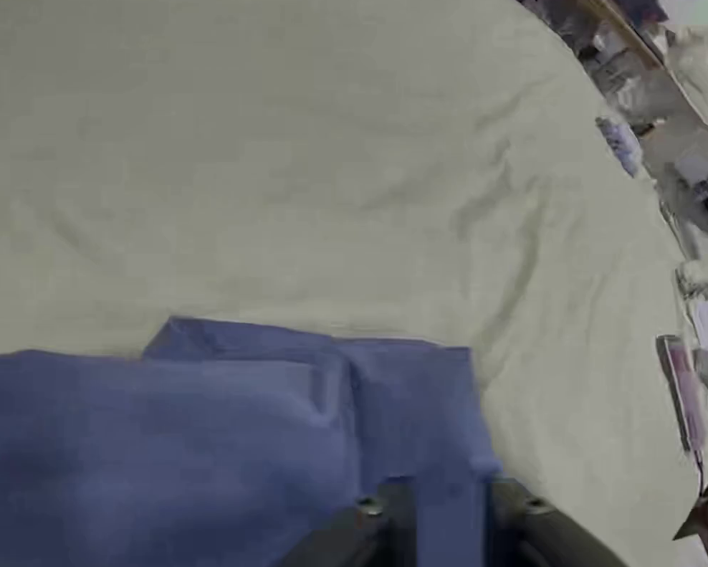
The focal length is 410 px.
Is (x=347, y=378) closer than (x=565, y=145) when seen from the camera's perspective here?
Yes

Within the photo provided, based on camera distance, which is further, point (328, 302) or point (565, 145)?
point (565, 145)

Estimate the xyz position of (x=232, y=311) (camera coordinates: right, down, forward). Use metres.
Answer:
(-0.059, 0.013, 0.193)

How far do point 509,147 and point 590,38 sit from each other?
7.141ft

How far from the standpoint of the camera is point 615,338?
1.146 feet

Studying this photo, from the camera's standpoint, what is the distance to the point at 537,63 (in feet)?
1.98

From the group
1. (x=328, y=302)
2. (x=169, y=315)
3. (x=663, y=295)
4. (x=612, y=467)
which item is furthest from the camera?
(x=663, y=295)

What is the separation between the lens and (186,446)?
141 millimetres

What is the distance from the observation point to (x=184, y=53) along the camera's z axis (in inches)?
9.57

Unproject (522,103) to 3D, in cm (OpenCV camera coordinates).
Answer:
(21.0, -24.0, 46.9)

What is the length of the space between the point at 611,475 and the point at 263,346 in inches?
11.82

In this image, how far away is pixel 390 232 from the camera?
0.26 meters

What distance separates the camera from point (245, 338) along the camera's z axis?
18.6 cm

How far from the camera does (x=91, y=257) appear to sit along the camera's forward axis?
169 millimetres

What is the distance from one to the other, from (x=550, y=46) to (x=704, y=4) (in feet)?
16.59

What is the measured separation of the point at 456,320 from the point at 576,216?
0.26 metres

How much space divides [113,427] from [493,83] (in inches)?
20.04

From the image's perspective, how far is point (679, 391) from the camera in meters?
0.38

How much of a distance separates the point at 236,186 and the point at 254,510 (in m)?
0.16

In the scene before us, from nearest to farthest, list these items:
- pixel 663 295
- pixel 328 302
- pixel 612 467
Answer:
pixel 328 302
pixel 612 467
pixel 663 295

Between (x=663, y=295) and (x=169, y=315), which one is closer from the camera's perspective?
(x=169, y=315)

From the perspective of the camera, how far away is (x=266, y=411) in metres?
0.16

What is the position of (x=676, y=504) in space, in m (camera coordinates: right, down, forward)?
(0.339, 0.246, 0.301)
